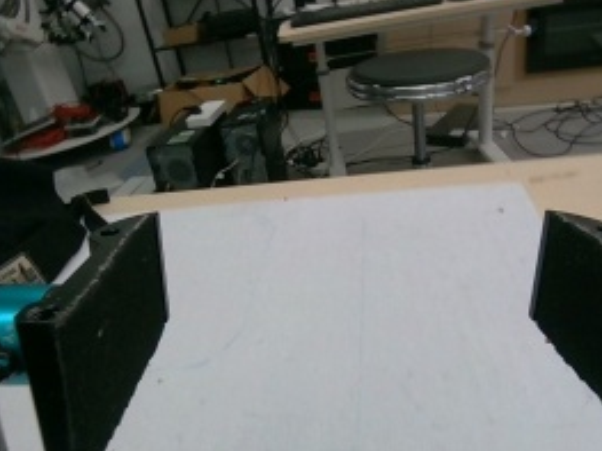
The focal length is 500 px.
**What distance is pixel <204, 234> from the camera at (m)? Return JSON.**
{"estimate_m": 0.415}

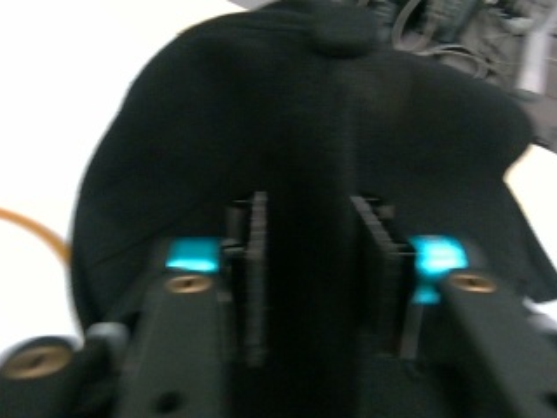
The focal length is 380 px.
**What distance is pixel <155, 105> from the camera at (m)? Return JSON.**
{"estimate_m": 0.117}

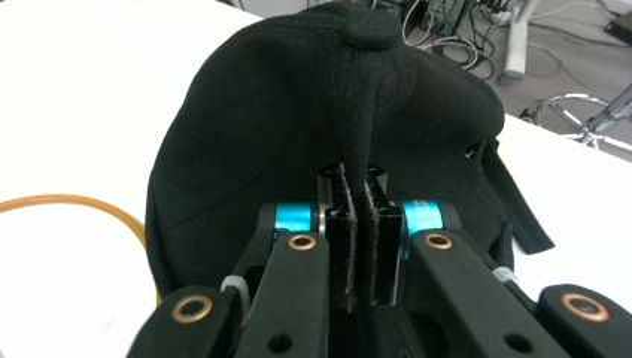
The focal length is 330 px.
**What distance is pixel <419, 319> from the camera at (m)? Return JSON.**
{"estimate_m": 0.071}

